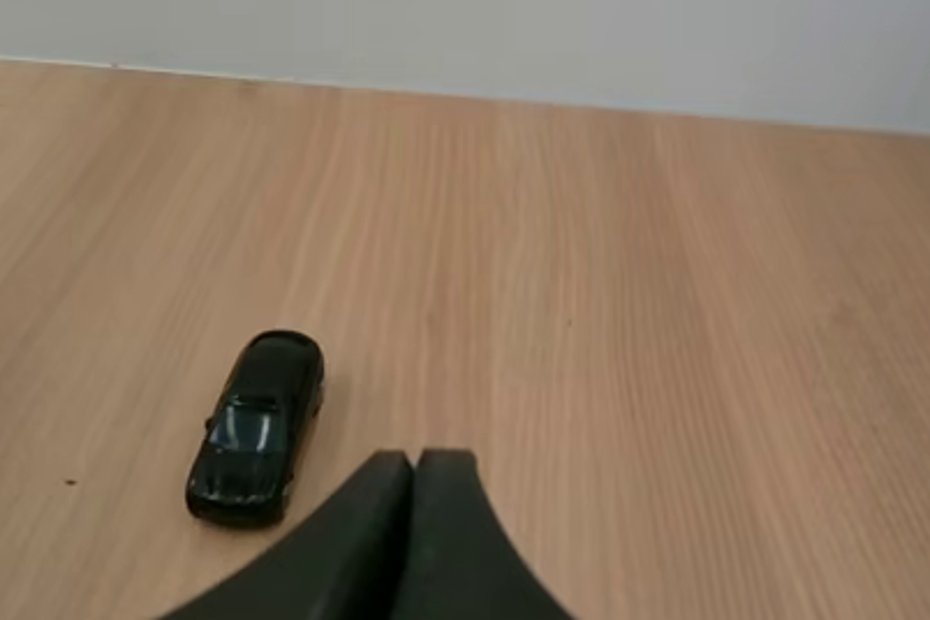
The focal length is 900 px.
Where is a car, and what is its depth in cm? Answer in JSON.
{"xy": [255, 422], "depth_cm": 26.0}
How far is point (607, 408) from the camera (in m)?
0.306
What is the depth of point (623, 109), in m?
0.488
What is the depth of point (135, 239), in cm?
35.4
